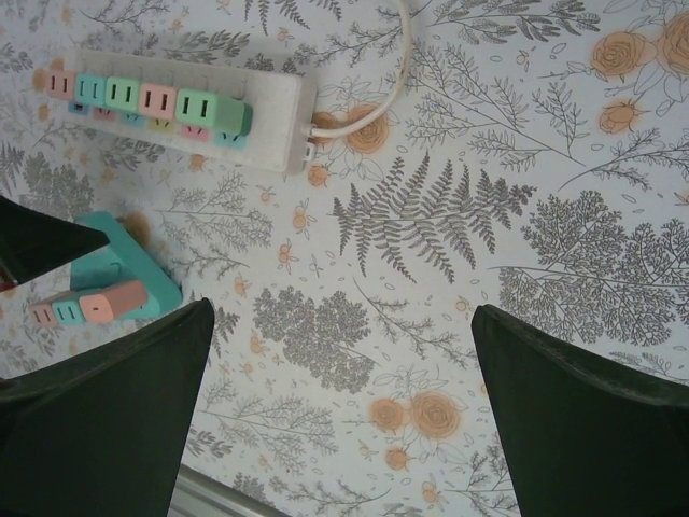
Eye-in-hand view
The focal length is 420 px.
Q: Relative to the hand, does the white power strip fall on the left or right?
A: left
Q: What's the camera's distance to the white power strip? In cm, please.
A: 34.4 centimeters
